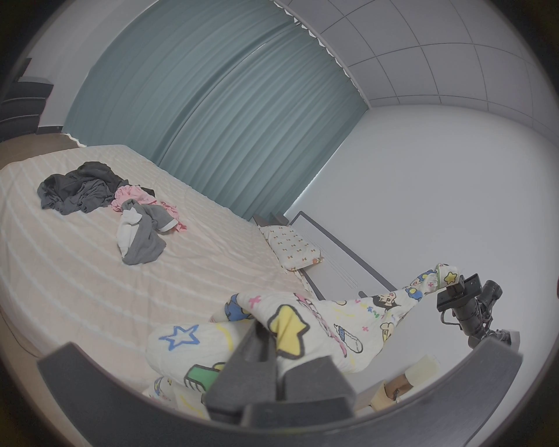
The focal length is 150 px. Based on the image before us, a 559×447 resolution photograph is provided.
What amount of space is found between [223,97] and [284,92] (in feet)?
2.28

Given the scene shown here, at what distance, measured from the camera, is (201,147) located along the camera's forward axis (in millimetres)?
1391

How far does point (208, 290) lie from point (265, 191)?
1.54m

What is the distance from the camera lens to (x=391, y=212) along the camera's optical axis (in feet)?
3.35

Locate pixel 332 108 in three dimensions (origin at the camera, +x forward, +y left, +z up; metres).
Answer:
(1.665, -0.728, 1.548)

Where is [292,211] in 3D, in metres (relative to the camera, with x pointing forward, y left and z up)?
(2.006, -0.191, 0.155)

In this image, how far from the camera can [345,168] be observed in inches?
65.13

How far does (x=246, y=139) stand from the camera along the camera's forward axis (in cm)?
152.6

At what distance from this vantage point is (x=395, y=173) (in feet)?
3.68

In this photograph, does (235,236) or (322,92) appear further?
(322,92)

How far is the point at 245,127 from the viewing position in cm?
146.0

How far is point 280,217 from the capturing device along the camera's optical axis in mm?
1998

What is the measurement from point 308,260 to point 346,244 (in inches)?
13.86

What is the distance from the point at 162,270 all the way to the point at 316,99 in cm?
224.0

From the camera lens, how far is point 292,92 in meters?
1.43

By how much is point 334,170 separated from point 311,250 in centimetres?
110.6

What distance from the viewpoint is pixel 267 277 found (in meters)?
0.88

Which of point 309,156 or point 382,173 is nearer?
point 382,173

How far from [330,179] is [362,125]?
3.432ft

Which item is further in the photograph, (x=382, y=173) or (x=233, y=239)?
(x=382, y=173)

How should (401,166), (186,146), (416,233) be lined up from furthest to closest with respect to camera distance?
(186,146) → (401,166) → (416,233)

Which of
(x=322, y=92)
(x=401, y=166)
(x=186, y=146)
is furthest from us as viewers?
(x=322, y=92)

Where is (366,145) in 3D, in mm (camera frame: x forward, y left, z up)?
(1549, -1073, 941)
